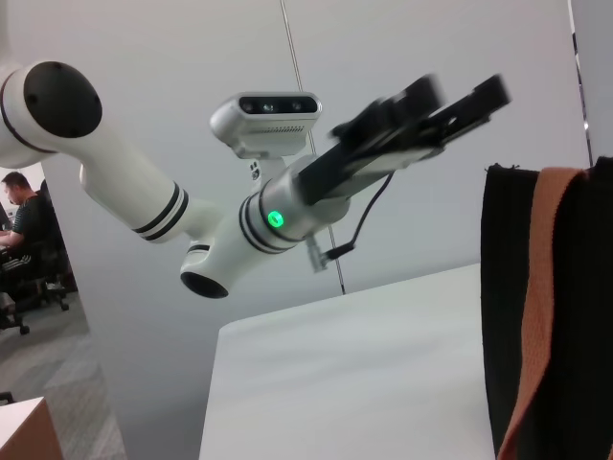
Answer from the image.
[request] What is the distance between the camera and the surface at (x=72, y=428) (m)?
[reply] Roughly 2.343 m.
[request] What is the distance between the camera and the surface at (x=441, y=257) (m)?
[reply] Roughly 0.878 m.
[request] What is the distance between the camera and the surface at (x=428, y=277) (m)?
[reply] Roughly 0.854 m.
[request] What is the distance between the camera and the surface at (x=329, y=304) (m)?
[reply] Roughly 0.820 m.
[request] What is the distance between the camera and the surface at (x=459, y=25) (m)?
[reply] Roughly 0.815 m.
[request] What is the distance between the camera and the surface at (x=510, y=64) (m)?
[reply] Roughly 0.832 m.
